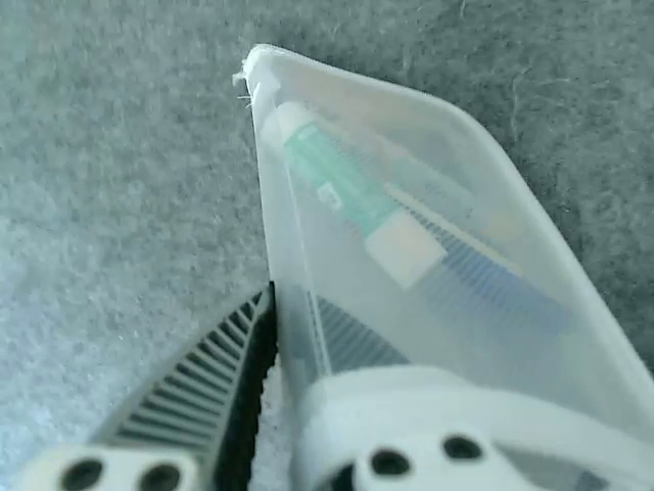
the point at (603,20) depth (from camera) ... 273 mm
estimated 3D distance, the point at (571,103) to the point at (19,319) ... 368 mm
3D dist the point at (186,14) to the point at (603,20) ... 252 mm
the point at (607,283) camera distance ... 274 mm
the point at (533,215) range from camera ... 267 mm
